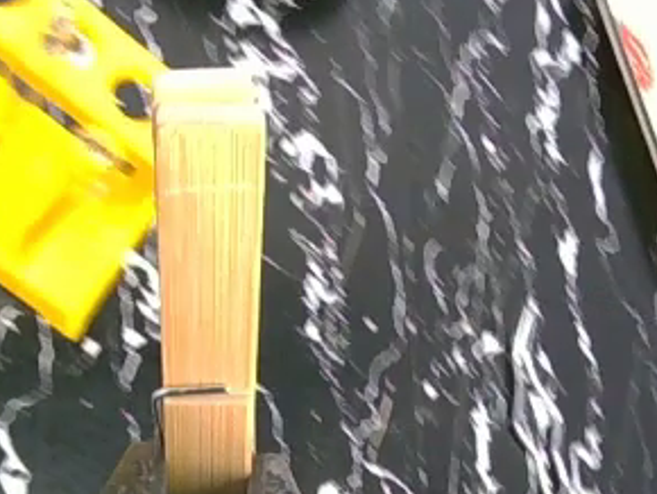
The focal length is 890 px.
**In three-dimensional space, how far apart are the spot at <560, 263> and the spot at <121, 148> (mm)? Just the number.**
331

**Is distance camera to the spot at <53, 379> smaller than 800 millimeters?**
yes

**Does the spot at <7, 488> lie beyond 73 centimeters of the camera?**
no

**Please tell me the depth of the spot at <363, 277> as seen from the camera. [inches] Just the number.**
18.9

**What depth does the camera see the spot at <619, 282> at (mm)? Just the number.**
594

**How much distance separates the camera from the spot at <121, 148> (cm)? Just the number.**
32.8

